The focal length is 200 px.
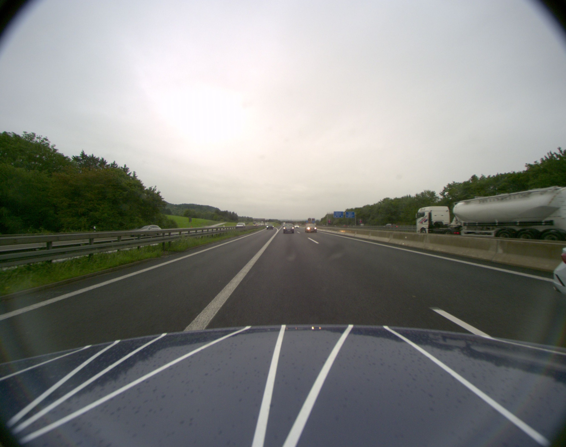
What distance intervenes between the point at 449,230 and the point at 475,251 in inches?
615

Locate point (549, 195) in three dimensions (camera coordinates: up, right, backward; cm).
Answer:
(187, 1661, -1245)

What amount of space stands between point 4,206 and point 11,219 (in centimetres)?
213

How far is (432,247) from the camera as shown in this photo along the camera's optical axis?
10.2m

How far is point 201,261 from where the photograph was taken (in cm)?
928

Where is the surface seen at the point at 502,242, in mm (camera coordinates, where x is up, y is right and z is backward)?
(-349, 4627, -4216)

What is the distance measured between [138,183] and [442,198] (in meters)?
77.7

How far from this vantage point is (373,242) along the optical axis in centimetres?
1605

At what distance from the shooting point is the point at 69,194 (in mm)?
25049

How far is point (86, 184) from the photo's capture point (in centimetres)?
2507

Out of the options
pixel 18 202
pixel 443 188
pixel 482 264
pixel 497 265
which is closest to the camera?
pixel 497 265

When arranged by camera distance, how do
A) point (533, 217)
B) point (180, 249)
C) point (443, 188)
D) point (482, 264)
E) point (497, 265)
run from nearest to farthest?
point (497, 265) → point (482, 264) → point (180, 249) → point (533, 217) → point (443, 188)

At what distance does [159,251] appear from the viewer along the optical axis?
1198 centimetres

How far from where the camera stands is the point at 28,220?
27.4 metres

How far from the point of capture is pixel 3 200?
2516 cm

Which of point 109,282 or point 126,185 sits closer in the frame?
point 109,282

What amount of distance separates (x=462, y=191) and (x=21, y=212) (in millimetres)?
86251

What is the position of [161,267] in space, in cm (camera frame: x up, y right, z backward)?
(-172, -509, -824)

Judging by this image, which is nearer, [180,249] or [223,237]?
[180,249]

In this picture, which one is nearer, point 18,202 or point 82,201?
point 82,201

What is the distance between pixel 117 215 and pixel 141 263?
86.9ft

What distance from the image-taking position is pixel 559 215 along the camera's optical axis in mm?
11882

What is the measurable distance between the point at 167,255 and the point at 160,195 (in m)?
32.1
